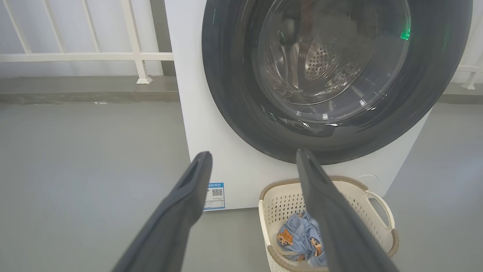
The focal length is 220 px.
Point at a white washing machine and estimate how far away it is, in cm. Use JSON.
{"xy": [319, 47], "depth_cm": 45.4}
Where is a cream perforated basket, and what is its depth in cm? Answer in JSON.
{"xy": [280, 203], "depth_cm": 58.4}
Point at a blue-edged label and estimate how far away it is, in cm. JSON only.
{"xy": [214, 203], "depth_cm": 58.4}
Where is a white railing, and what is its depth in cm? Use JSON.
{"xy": [136, 56], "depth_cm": 108.1}
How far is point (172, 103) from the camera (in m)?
1.181
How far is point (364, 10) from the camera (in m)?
0.403
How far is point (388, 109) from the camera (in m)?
0.461
